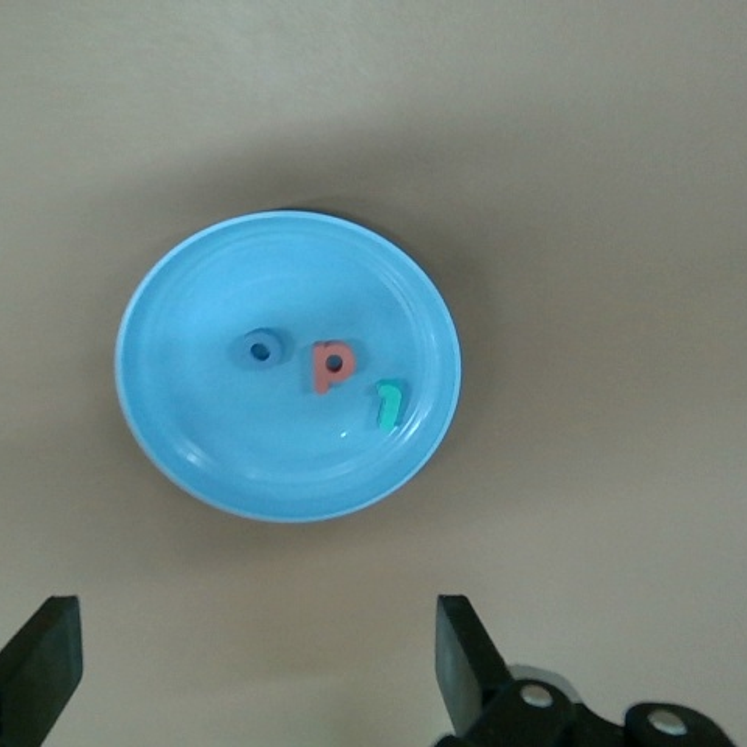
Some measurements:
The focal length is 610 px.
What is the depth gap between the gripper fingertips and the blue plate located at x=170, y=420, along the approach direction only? about 208 mm
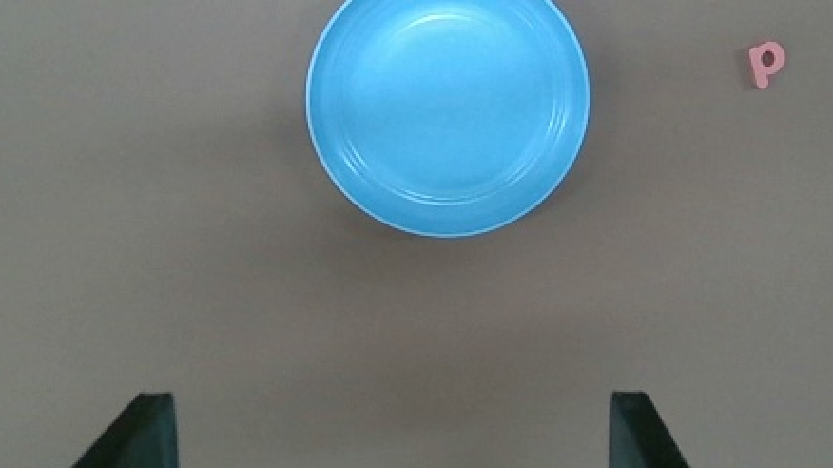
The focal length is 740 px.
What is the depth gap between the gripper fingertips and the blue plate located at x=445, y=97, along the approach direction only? about 372 mm
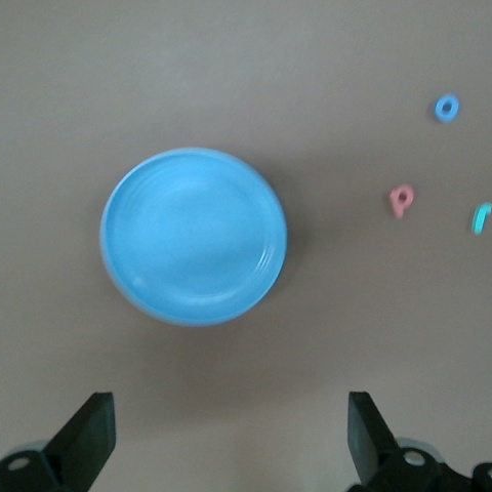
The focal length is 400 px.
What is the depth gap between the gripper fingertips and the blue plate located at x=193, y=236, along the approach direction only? about 288 mm
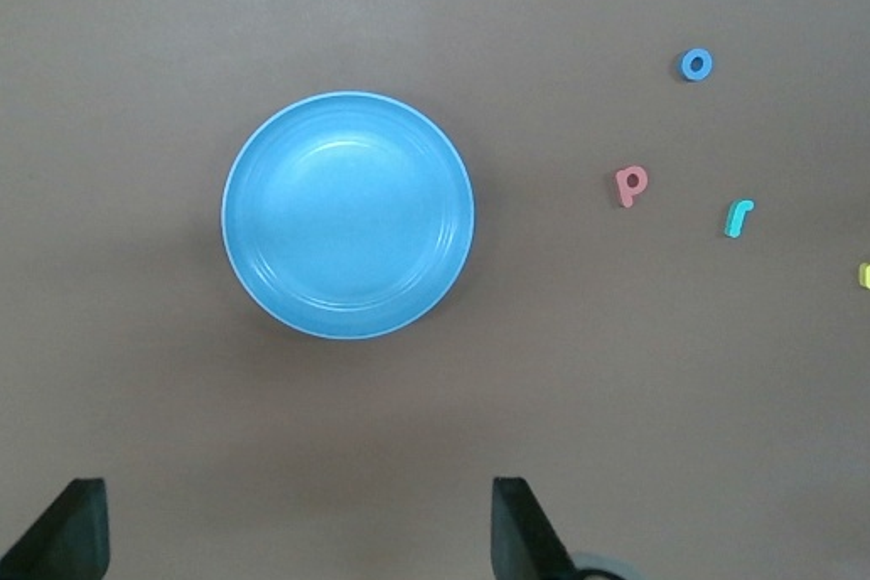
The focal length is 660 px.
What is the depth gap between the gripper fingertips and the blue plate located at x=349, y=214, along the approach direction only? about 371 mm
